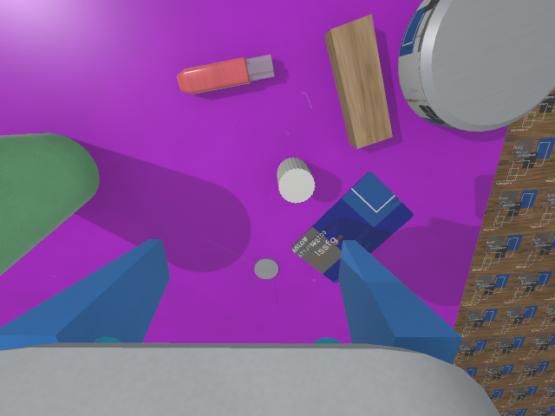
### Distance of the plug near 225,74 relative to the coin near 266,269 (millimeters)? Use a full sentence.
Measured point to point, the coin near 266,269 and the plug near 225,74 are 145 millimeters apart.

### farther from camera: the can near 486,59 or the card near 353,220? Use a full sentence.
Of the can near 486,59 and the card near 353,220, the one with the larger depth is the card.

### distance the spot at pixel 293,268 and the can near 486,59
(Unit: millimeters) Use a full sentence.
Between the spot at pixel 293,268 and the can near 486,59, the distance is 182 millimeters.

### From this vantage point, how far off is the block near 359,81 (millimeters)? Use a full sentence.
The estimated depth of the block near 359,81 from the camera is 160 millimeters.

### So how far is the card near 353,220 from the block near 359,81 (millimeters)? Use a full sentence.
A string stretched from the card near 353,220 to the block near 359,81 would measure 100 millimeters.

### Estimate the camera's range to the plug near 225,74. (Unit: millimeters) Use a full sentence.
The scene depth at the plug near 225,74 is 160 millimeters.

### Give the 3D distance separating the cap near 295,180 and the spot at pixel 429,153. (Unit: millimeters) Reply in plain English.
Straight-line distance, the cap near 295,180 to the spot at pixel 429,153: 104 millimeters.

### What distance is there between the spot at pixel 164,26 and the spot at pixel 329,66 (millimeters)? Use a full sentence.
The estimated distance from the spot at pixel 329,66 to the spot at pixel 164,26 is 100 millimeters.

